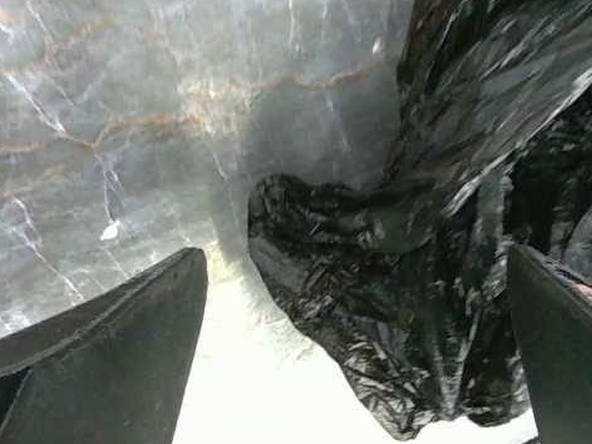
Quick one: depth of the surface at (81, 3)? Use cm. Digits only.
14.3
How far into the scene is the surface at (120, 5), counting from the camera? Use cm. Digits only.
14.7
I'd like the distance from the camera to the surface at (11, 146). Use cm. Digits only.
14.6
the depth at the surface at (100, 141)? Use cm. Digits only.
15.4
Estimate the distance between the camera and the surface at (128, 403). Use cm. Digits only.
10.5
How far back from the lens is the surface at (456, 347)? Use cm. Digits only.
14.2
